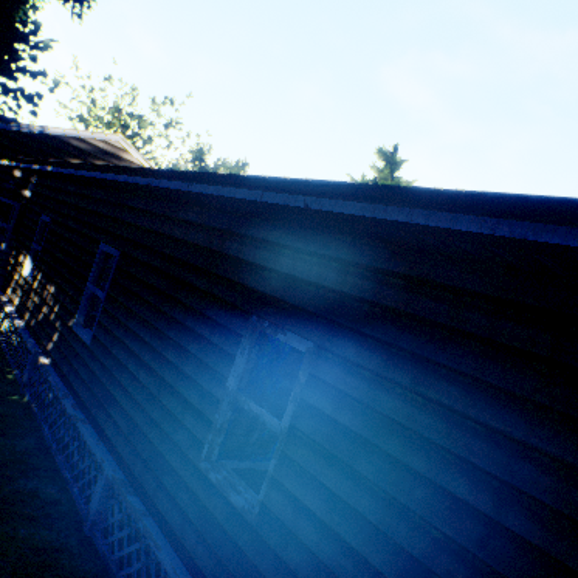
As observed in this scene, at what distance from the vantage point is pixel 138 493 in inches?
222

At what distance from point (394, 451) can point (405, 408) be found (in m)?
0.30

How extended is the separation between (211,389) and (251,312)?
93 cm

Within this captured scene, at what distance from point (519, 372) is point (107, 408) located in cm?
574

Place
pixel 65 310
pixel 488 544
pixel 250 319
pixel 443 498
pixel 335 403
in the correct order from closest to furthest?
pixel 488 544
pixel 443 498
pixel 335 403
pixel 250 319
pixel 65 310

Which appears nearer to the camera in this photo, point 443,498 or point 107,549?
point 443,498

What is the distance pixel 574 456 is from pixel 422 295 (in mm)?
1366

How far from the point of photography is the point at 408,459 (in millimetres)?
3160

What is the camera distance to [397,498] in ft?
10.3

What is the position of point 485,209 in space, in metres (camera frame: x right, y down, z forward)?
(0.71, -0.28, 1.78)

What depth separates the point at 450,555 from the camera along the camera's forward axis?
279 centimetres

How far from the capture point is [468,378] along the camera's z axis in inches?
118

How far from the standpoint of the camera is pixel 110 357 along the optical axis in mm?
7238

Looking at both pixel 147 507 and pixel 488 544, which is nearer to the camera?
pixel 488 544

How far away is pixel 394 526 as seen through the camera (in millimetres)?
3106

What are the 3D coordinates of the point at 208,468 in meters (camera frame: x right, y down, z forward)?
(-0.78, 1.74, 4.74)

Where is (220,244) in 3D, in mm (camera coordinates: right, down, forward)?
(-771, -503, 5685)

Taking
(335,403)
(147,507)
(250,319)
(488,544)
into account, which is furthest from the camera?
(147,507)

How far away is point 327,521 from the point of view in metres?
3.51

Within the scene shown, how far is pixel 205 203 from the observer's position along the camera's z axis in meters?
5.61

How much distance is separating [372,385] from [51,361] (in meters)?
7.62

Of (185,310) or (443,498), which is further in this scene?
(185,310)

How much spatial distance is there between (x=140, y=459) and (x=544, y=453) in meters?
4.65
